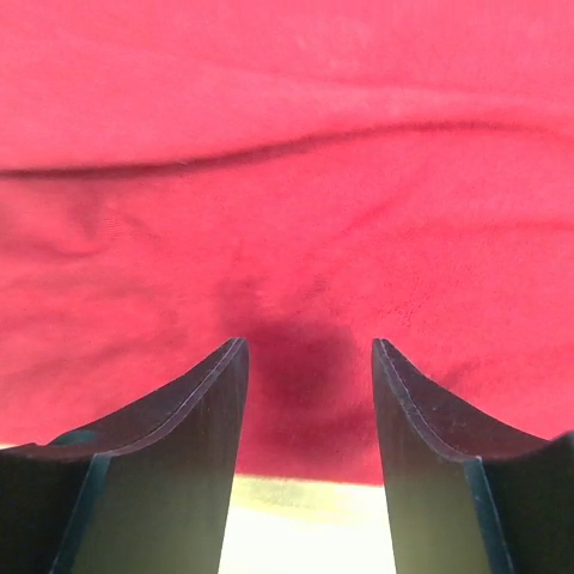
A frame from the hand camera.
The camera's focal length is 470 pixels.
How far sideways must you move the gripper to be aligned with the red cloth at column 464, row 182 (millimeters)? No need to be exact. 56mm to the right
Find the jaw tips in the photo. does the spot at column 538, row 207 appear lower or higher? higher
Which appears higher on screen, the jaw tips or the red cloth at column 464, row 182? the red cloth at column 464, row 182
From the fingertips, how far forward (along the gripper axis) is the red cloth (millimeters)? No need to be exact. 59mm
